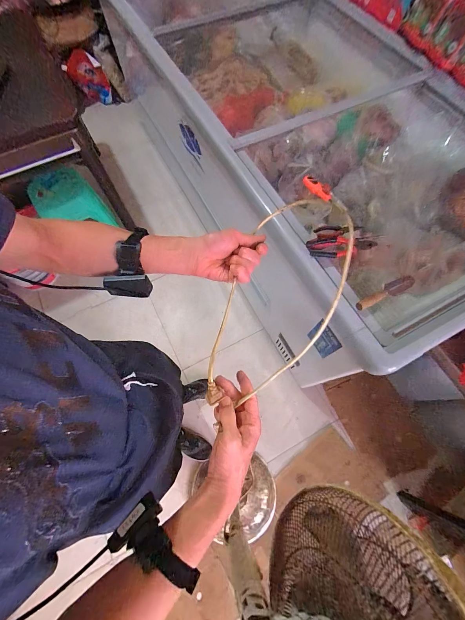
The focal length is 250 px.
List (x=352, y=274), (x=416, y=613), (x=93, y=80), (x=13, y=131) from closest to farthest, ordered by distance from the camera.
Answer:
1. (x=416, y=613)
2. (x=352, y=274)
3. (x=13, y=131)
4. (x=93, y=80)

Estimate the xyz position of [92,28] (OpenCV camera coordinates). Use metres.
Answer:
(-0.917, -1.841, 1.656)

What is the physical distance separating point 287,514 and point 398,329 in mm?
492

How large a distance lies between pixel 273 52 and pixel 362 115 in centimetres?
64.4

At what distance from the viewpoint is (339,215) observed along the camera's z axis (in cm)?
88.6

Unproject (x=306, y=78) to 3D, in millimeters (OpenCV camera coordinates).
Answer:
(367, -1142, 1249)

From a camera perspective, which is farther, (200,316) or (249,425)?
(200,316)

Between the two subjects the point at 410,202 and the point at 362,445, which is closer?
the point at 410,202

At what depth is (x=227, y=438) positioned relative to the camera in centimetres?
35.4

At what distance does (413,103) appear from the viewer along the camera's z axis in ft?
3.267

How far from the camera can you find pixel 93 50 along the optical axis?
1.762 m

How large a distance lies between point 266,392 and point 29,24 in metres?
2.590

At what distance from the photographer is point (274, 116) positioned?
1.070 meters

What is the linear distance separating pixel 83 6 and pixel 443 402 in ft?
10.045

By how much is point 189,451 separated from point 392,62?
1995 millimetres

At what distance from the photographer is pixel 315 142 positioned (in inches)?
42.55

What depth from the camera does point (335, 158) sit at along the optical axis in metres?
1.136

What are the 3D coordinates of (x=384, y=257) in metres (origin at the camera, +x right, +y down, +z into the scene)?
(0.564, -0.196, 0.942)

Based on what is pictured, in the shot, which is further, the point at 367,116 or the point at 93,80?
the point at 93,80

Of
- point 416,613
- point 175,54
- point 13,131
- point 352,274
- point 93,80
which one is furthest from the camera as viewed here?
point 93,80

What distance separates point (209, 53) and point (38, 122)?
3.438 ft

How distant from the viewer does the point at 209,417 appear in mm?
1272

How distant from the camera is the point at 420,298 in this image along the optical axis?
0.803m
